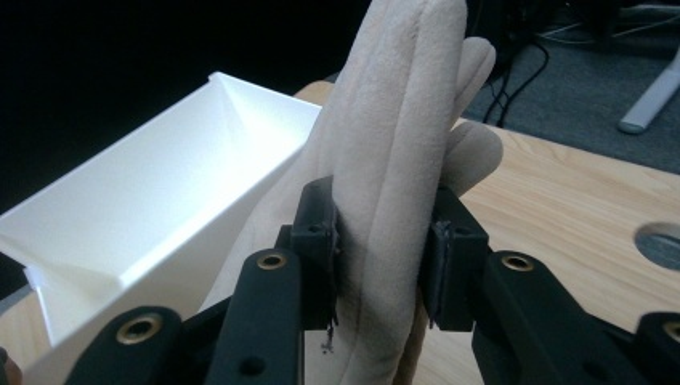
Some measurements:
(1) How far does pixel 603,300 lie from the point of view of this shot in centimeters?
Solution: 27
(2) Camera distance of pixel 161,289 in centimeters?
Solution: 24
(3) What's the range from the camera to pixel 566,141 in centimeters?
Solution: 122
